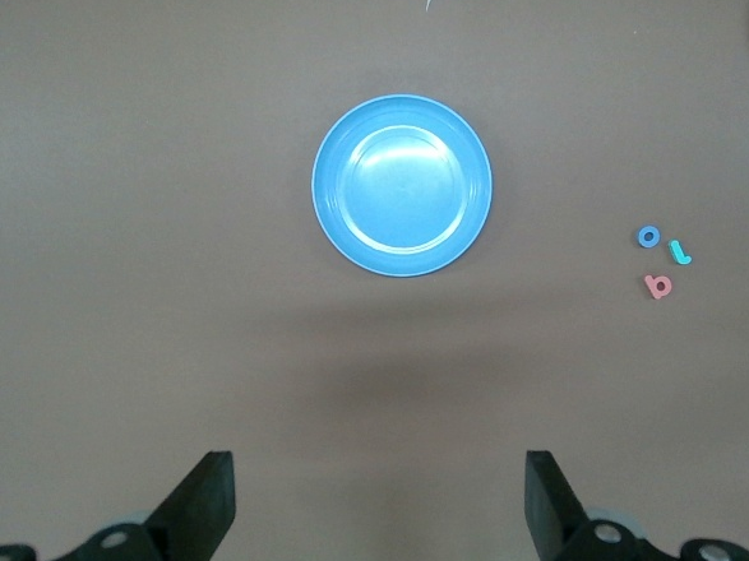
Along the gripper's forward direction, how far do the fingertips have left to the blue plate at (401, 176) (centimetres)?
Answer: 40.9 centimetres along the approach axis.
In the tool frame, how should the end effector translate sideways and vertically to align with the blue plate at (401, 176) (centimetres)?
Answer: It's 0.3 centimetres left and 13.8 centimetres up.
